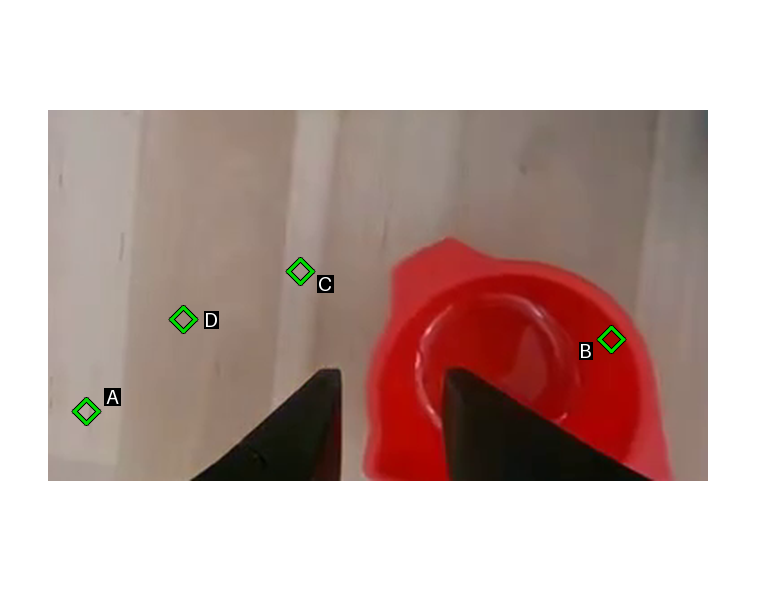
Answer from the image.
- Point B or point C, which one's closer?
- point B
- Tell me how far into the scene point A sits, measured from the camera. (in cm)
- roughly 17.8 cm
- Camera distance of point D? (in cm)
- roughly 17.3 cm
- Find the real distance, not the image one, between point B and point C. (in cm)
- roughly 8.4 cm
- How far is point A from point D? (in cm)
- roughly 4.5 cm
